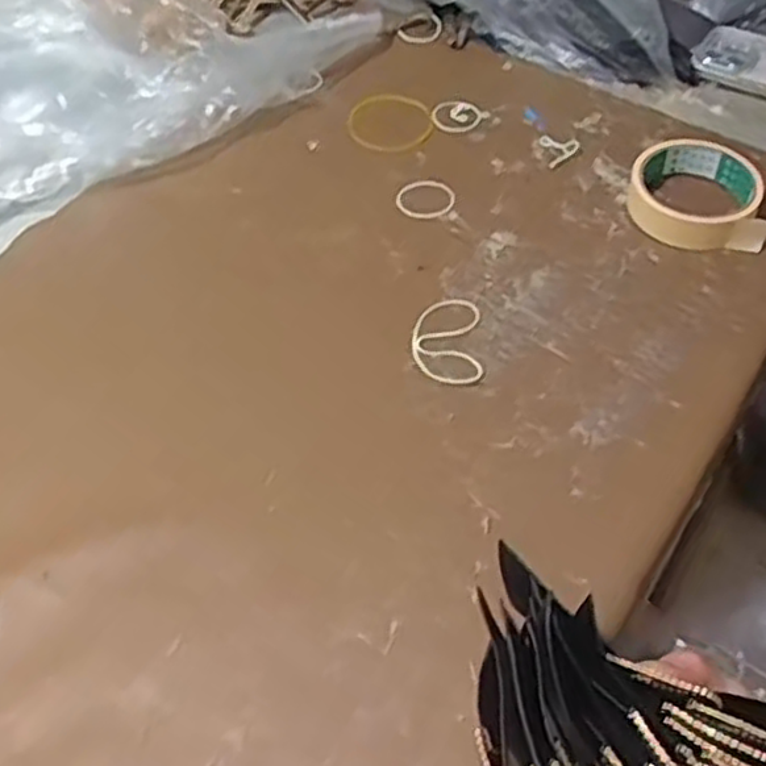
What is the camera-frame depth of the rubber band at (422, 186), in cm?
63.0
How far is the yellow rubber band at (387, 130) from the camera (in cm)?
69.3
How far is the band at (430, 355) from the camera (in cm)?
54.4
